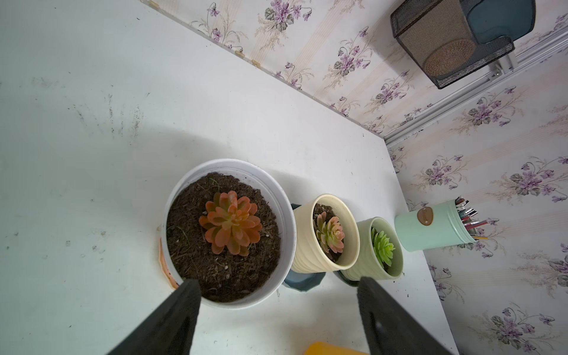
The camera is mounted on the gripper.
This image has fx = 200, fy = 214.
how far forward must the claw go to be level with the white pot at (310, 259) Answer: 0.135 meters.
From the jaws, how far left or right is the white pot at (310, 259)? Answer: 0.042 meters right.
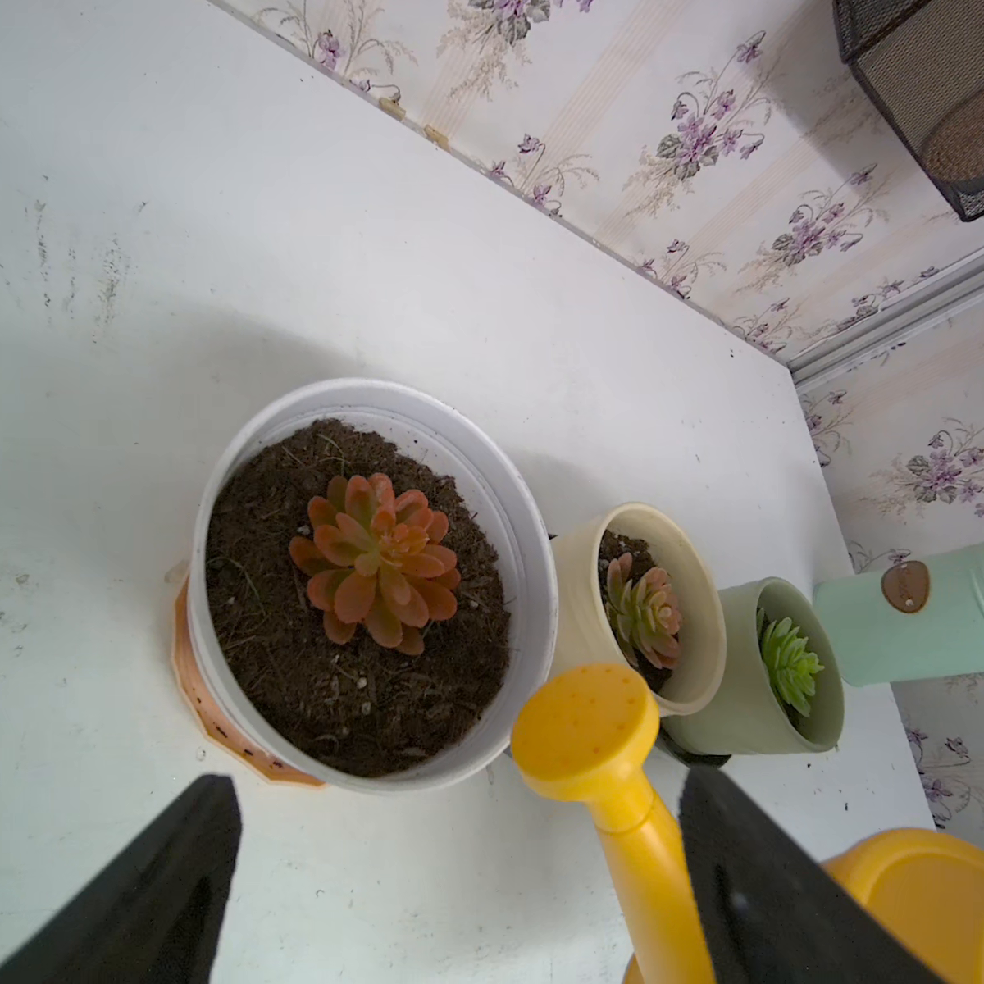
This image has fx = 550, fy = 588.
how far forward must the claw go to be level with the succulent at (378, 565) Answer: 0.092 meters.
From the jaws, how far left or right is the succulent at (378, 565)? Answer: 0.029 meters left.
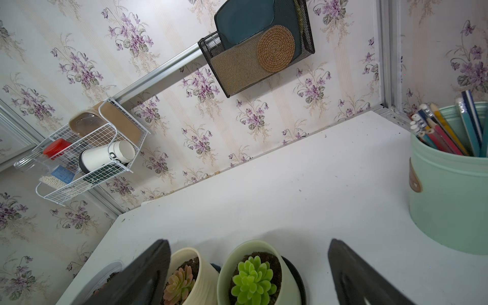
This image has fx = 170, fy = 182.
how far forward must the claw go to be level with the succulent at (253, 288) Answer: 0.063 meters.
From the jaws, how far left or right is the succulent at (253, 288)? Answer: 0.009 meters right.
